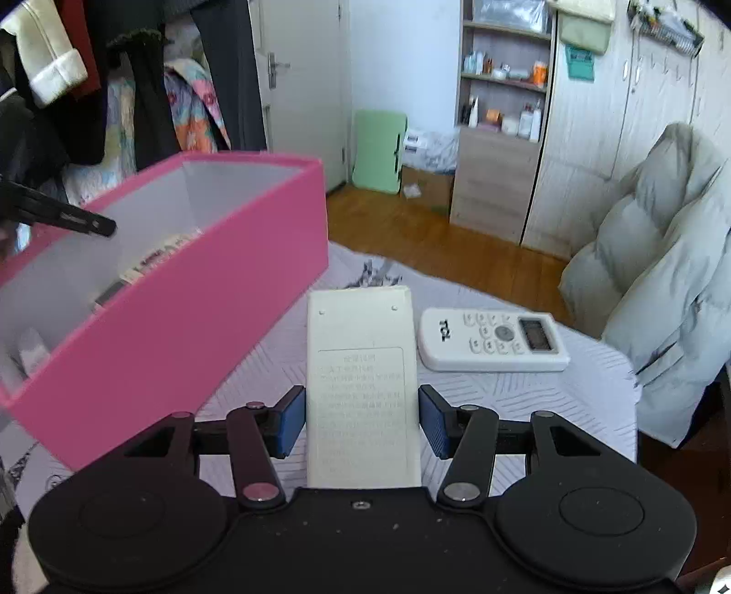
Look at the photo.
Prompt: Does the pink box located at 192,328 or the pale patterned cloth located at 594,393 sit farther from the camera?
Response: The pale patterned cloth is the more distant one.

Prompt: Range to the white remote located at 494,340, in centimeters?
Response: Its depth is about 24.3 centimeters.

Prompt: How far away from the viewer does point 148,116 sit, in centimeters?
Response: 72.3 centimeters.

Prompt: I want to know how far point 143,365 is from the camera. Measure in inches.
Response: Depth: 6.1 inches.

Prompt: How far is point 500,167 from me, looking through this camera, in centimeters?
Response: About 157.7 centimeters.

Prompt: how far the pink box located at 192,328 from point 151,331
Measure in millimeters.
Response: It comes to 31 millimeters.

